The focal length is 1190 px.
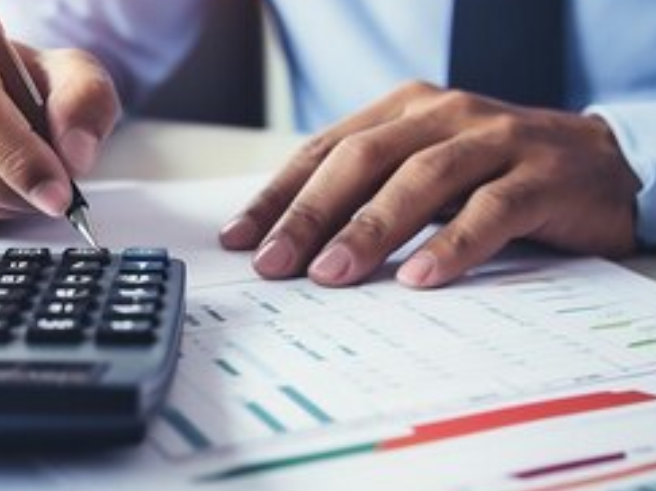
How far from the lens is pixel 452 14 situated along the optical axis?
787mm

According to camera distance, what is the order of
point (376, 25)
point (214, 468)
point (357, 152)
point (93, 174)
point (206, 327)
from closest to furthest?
point (214, 468), point (206, 327), point (357, 152), point (93, 174), point (376, 25)

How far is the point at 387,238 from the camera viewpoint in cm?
52

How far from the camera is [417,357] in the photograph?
41cm

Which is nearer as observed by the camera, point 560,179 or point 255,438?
point 255,438

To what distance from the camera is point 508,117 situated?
59cm

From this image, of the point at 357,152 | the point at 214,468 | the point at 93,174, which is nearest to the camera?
the point at 214,468

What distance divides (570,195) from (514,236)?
0.04m

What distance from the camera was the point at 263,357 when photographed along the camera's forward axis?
41 centimetres

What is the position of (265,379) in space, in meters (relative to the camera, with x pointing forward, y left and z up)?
(0.39, 0.02, -0.04)

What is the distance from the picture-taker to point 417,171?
1.77ft

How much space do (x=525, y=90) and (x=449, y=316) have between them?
1.26ft

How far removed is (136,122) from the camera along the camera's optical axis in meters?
0.91

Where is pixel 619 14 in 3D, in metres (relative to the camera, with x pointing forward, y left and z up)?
(0.91, -0.21, 0.17)

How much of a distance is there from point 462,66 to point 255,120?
1.72 ft

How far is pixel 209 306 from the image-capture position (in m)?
0.47

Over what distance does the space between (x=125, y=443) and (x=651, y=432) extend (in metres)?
0.15

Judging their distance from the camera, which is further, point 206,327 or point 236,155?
point 236,155

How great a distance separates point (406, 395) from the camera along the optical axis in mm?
380

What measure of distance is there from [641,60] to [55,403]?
2.28 ft

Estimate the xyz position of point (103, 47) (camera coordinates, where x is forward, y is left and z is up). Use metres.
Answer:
(0.99, 0.19, 0.17)

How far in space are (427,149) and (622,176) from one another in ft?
0.32
